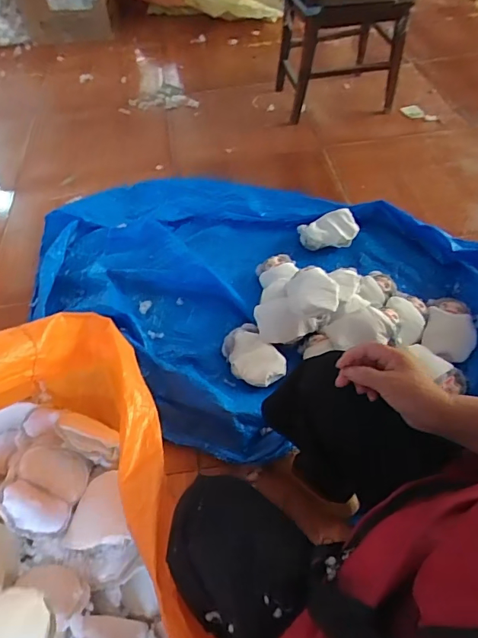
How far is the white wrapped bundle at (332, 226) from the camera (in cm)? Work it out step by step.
Edges: (300, 242), (356, 222)
Real size ≈ 18.8 cm
Size in the image = √((356 − 300)² + (242 − 222)²) = 59 px
Focal length ≈ 450 px
Distance = focal length × real size / size in the image = 450 × 18.8 / 59 = 143.4 cm
